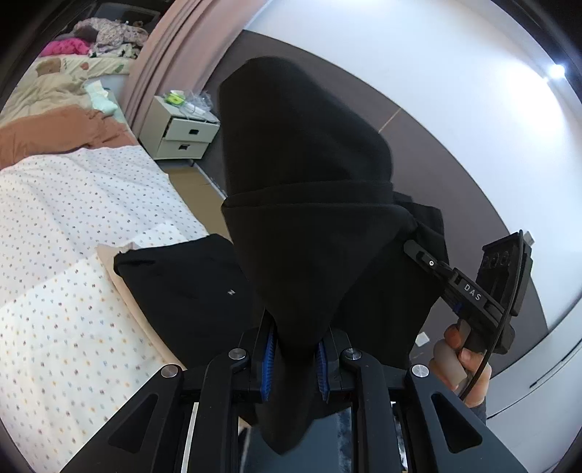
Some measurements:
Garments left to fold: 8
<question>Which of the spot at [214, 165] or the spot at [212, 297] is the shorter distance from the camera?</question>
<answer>spot at [212, 297]</answer>
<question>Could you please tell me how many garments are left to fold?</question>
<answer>There are 8 garments left to fold.</answer>
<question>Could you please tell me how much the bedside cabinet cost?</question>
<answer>Can't tell from the photo</answer>
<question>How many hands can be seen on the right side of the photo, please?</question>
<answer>One hand</answer>
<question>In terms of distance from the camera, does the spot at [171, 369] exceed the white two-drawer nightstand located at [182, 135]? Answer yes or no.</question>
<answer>No.</answer>
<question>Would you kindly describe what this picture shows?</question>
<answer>A gripper holds up a piece of black cloth beside a bed with a dotted white sheet, with a small bedside cabinet in the background and a hand gripping a black device on the right.</answer>
